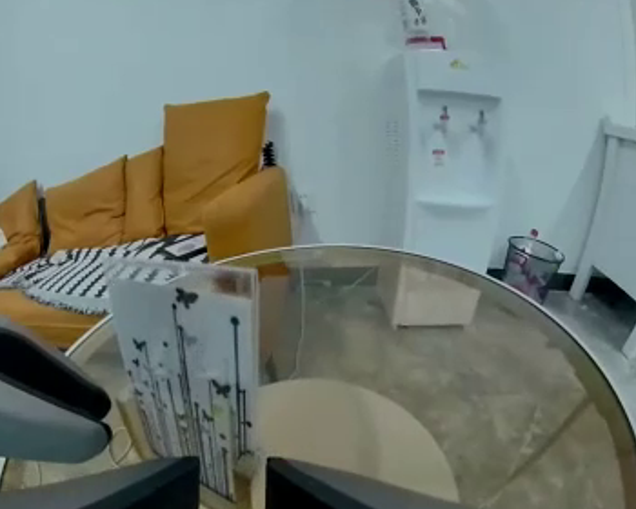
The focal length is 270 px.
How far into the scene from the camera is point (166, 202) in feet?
2.907

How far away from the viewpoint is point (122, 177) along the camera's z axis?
895 millimetres

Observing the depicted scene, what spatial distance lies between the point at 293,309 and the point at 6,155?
1792 millimetres

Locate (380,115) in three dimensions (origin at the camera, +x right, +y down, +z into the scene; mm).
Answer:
(227, -474, 969)

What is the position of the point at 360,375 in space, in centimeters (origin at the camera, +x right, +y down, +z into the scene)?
(8.9, 22.0, 49.6)

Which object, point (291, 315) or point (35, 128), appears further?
point (35, 128)

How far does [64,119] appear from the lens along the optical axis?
901mm

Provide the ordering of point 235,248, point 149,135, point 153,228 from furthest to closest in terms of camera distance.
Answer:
point 149,135
point 153,228
point 235,248

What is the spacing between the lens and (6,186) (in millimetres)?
967

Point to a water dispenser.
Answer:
(446,137)

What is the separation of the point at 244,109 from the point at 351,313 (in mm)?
770

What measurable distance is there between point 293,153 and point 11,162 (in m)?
1.515

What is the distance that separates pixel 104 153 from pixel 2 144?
0.764m

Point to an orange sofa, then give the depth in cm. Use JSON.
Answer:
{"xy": [109, 200], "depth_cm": 87.4}

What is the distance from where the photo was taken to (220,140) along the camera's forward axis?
87.3 centimetres

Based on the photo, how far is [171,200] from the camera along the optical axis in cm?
87.9

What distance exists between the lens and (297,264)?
48.7 cm

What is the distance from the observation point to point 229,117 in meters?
0.885

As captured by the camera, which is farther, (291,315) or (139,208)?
(139,208)
